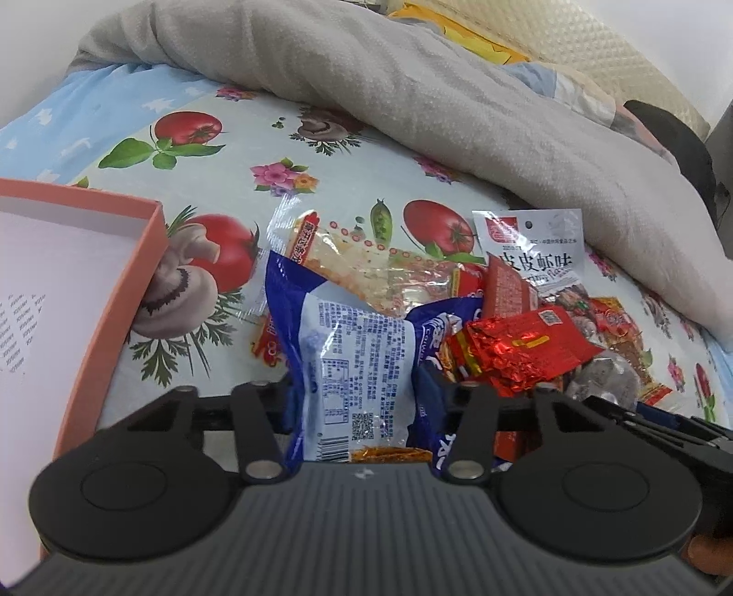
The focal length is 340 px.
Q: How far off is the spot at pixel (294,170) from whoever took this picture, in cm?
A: 27.8
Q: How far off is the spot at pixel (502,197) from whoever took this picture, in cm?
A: 36.6
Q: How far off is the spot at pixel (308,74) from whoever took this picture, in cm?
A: 31.8
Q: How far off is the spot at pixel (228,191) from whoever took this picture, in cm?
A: 23.9
